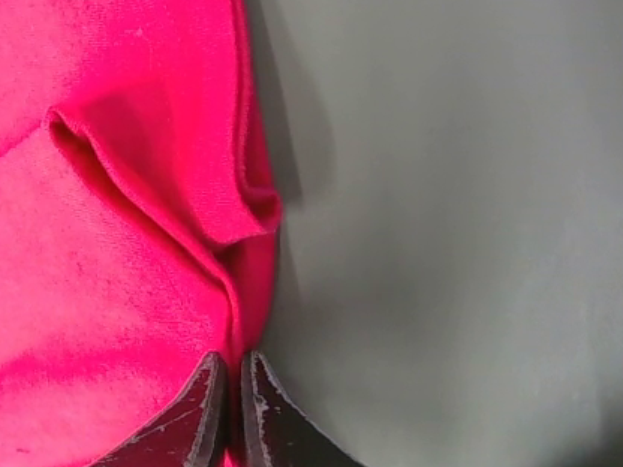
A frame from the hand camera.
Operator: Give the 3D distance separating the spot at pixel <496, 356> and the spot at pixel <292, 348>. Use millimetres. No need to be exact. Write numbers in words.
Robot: forty-seven millimetres
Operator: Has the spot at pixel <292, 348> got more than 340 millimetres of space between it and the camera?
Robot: no
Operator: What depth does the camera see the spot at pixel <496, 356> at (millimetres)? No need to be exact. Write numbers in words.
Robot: one hundred thirty-one millimetres
